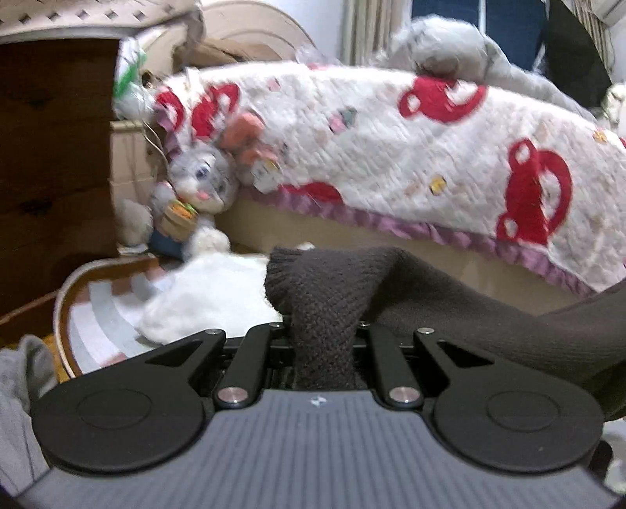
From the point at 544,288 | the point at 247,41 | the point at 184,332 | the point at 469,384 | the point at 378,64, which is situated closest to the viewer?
the point at 469,384

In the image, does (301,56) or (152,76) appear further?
(301,56)

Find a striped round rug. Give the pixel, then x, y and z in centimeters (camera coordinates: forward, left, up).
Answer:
(94, 309), at (45.2, 43.8, -12.6)

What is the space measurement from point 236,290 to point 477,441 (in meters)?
0.526

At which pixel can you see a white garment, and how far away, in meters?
[211,294], 0.508 meters

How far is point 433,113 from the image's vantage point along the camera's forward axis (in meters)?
0.588

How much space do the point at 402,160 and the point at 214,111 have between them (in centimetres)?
59.8

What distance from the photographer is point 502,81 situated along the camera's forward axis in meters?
0.583

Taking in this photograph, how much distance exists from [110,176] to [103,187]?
27 mm

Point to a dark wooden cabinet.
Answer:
[51,157]

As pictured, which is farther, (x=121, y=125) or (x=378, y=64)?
(x=378, y=64)

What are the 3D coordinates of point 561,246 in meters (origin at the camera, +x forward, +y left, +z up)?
(0.503, -0.565, -0.002)

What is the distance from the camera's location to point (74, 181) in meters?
0.402

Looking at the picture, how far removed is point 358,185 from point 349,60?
2.010 meters

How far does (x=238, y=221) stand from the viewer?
2.908ft

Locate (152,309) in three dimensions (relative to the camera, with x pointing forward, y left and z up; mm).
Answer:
(479, 305, -118)

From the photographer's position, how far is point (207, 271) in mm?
563

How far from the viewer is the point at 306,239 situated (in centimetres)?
80.5

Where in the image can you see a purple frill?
(430, 231)

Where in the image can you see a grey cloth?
(20,392)

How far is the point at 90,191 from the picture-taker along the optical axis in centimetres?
44.1

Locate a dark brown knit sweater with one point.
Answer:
(450, 309)

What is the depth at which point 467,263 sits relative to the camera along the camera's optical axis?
631mm
